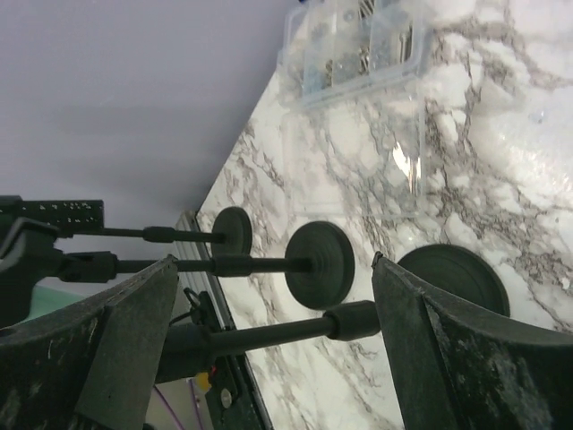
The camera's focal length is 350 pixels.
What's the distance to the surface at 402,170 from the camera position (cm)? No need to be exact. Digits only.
36

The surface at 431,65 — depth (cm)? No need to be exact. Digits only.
35

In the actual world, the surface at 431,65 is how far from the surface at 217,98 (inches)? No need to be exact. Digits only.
14

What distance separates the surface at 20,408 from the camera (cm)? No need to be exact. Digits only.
6

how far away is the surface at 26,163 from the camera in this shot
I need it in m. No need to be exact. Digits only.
0.55

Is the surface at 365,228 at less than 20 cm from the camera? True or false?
false

